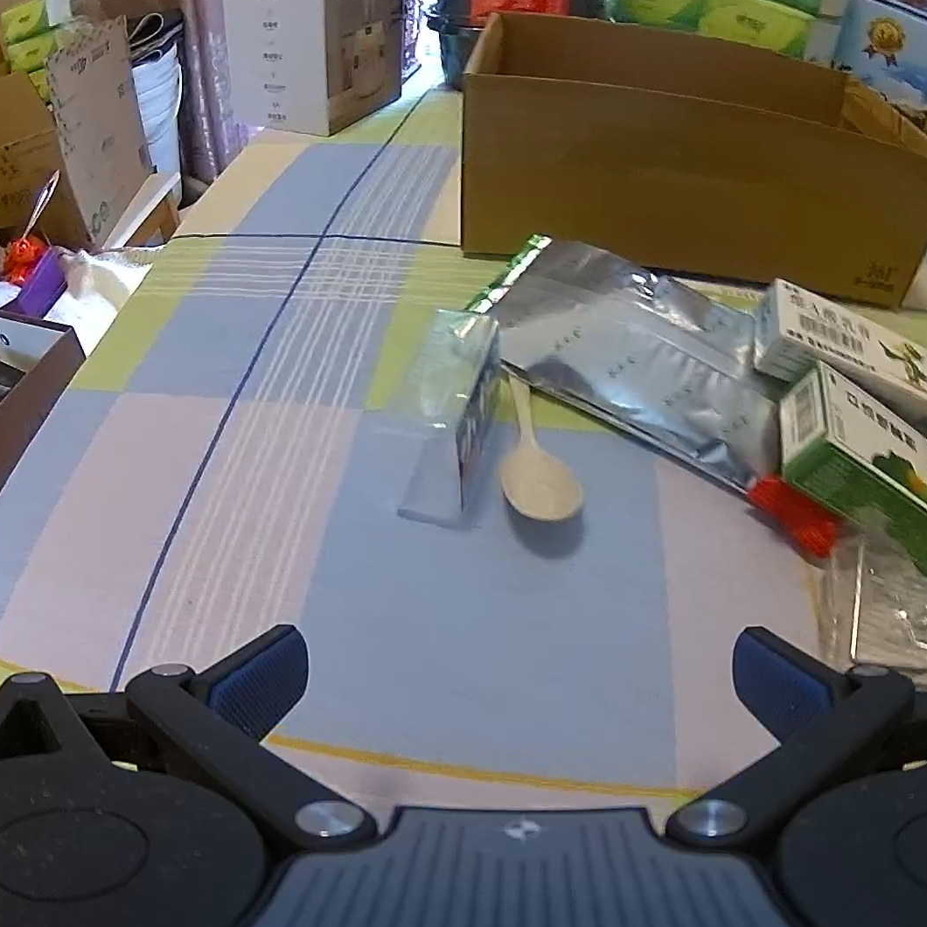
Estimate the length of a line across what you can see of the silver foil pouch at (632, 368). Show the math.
Actual size ≈ 7.8 cm
Edge pixels: (606, 421), (677, 282)
Size in the image = √((677 − 606)² + (421 − 282)²) = 156 px
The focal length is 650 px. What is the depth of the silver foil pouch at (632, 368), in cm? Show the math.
Depth = focal length × actual size ÷ size in the image = 650 × 7.8 ÷ 156 = 32.5 cm
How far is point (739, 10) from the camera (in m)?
0.53
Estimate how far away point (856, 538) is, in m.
0.26
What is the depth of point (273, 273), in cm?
40.1
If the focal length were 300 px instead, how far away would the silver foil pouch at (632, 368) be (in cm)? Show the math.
Depth = focal length × actual size ÷ size in the image = 300 × 7.8 ÷ 156 = 15.0 cm
